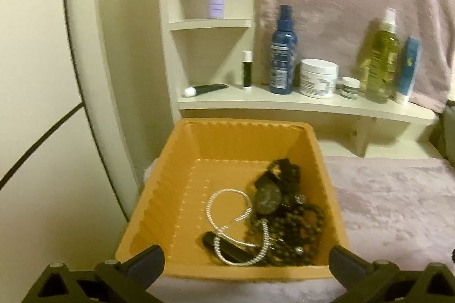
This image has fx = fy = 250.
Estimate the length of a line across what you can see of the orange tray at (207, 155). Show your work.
Real size ≈ 20.8 cm
Opposite edges: (140, 197), (337, 201)
Size in the image = √((337 − 140)² + (201 − 197)²) = 197 px
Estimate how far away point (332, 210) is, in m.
0.242
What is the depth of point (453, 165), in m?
0.408
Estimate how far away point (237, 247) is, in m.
0.260
